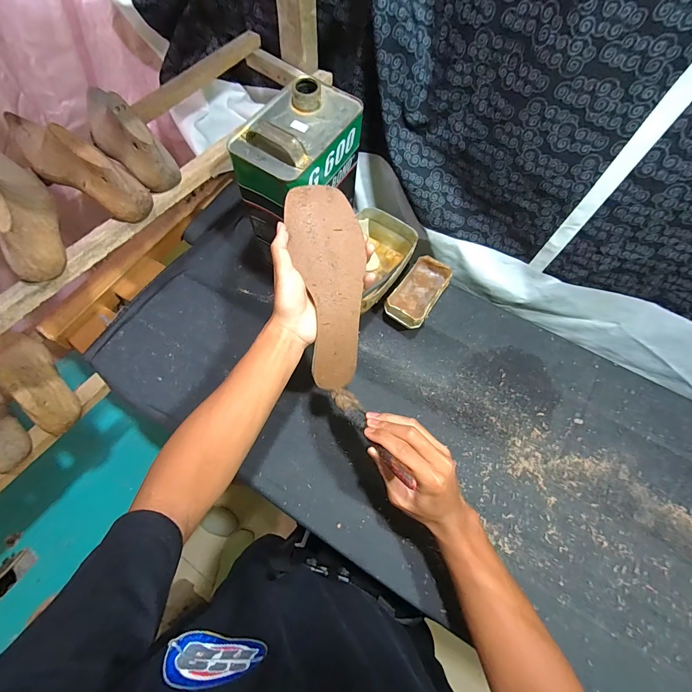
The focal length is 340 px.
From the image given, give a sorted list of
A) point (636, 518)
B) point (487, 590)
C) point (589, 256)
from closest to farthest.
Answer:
1. point (487, 590)
2. point (636, 518)
3. point (589, 256)

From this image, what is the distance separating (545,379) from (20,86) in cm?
107.0

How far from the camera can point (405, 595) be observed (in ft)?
1.414

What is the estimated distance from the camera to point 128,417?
751 mm

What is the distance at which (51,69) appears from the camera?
0.644m

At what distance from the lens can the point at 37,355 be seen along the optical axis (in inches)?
20.88

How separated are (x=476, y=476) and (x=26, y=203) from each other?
0.669m

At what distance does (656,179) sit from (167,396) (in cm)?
77.8

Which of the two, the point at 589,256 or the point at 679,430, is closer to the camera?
the point at 679,430

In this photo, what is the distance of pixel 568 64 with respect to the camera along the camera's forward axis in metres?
0.430

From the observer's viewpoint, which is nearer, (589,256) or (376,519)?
(376,519)

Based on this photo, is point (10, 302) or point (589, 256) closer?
point (10, 302)

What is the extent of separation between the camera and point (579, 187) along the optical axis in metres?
0.543

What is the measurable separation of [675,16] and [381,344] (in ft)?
1.666

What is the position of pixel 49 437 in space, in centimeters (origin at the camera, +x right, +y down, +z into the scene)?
(-44.9, 13.8, 50.4)

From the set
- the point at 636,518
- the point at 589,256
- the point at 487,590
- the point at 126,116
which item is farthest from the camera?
the point at 589,256

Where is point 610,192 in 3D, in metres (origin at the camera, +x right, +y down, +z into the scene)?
(0.405, -0.237, 0.532)

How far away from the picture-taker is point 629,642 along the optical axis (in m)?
0.419

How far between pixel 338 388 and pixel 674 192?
549 mm

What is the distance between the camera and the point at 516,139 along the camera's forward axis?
531mm

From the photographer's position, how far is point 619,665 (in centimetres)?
40.9

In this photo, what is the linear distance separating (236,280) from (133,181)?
24.7cm

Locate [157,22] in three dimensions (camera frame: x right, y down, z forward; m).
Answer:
(-0.357, -0.609, 0.624)
